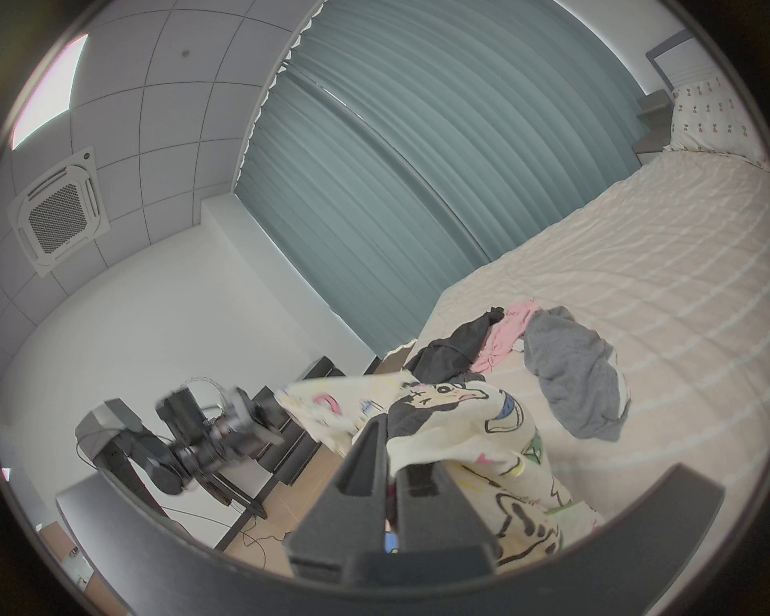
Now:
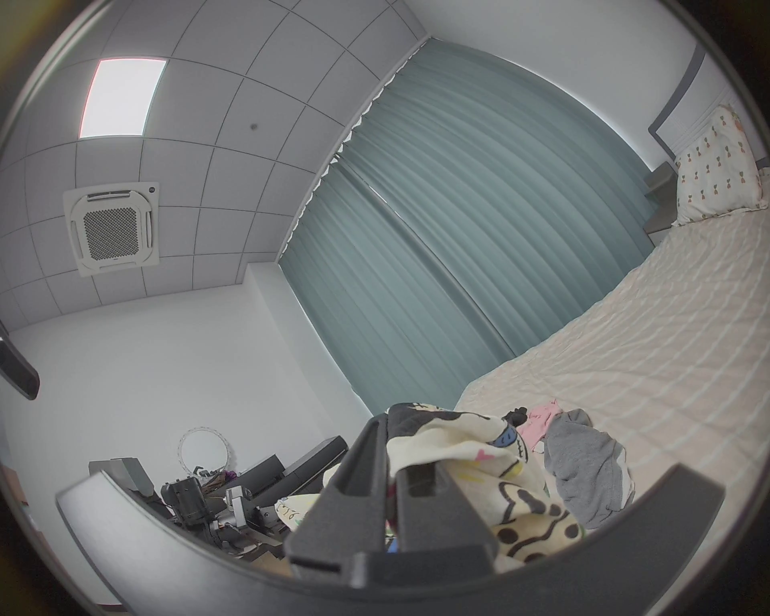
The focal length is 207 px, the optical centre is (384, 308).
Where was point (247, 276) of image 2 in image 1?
[204, 214]
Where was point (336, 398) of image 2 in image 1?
[316, 320]
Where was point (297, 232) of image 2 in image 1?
[249, 154]
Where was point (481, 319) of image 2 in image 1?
[455, 224]
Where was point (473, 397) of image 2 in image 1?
[448, 302]
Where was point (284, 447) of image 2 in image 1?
[272, 375]
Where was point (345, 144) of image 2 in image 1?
[294, 50]
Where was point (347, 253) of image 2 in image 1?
[306, 166]
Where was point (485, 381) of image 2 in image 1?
[461, 286]
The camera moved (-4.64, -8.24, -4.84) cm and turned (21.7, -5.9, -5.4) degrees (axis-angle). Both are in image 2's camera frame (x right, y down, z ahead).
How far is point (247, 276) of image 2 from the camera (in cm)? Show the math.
In image 1: (204, 214)
Lens distortion: too large to triangulate
Depth by eye ≈ 246.7 cm
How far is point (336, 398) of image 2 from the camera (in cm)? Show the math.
In image 1: (316, 320)
Lens distortion: small
Corrected for the turn = (316, 320) rotated by (-21.7, 5.9, 5.4) degrees = (329, 397)
Disparity in x = 329 − 336 = -7 px, too small to triangulate
Depth by eye ≈ 213.0 cm
